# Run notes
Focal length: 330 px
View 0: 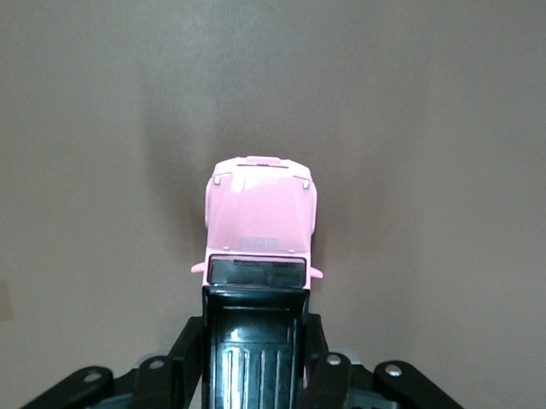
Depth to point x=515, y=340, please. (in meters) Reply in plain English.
The image puts point x=515, y=340 at a depth of 0.192 m.
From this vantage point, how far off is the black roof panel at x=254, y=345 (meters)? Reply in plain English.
In this image, the depth of the black roof panel at x=254, y=345 is roughly 0.130 m.
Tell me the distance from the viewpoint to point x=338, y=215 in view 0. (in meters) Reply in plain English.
Relative to the camera, point x=338, y=215 in view 0 sits at a depth of 0.175 m.
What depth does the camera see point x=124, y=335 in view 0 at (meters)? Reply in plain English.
In camera coordinates, point x=124, y=335 in view 0 has a depth of 0.179 m.
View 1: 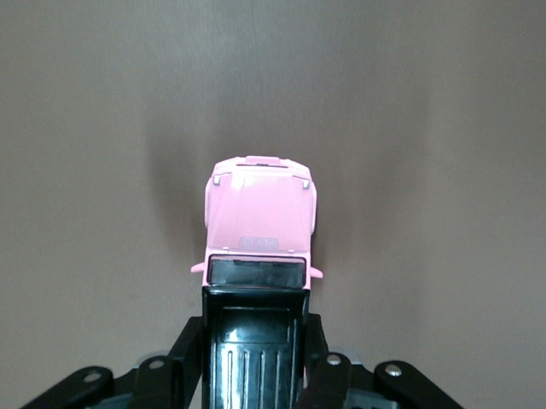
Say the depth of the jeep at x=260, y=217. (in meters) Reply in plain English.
Along the camera's viewing axis, the jeep at x=260, y=217 is 0.134 m out.
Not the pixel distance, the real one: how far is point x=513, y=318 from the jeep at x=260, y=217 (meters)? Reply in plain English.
Between point x=513, y=318 and the jeep at x=260, y=217, the distance is 0.157 m.
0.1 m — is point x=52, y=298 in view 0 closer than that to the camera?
No
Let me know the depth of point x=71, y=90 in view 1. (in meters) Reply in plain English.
From where the picture was taken, point x=71, y=90 in view 1 is about 0.157 m away.
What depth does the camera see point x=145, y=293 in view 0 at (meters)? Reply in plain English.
From the look of it, point x=145, y=293 in view 0 is 0.176 m from the camera.
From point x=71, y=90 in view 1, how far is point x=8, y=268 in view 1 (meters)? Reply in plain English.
Between point x=71, y=90 in view 1 and point x=8, y=268 in view 1, the distance is 0.097 m.
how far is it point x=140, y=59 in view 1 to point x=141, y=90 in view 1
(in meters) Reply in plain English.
Measured point to point, point x=140, y=59 in view 1 and point x=141, y=90 in view 1 are 0.014 m apart.
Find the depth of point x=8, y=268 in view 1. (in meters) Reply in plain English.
Seen from the camera, point x=8, y=268 in view 1 lies at a depth of 0.169 m.
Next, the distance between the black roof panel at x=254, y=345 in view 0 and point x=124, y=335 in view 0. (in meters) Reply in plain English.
Measured in 3D, the distance from the black roof panel at x=254, y=345 in view 0 to point x=124, y=335 in view 0 is 0.090 m.
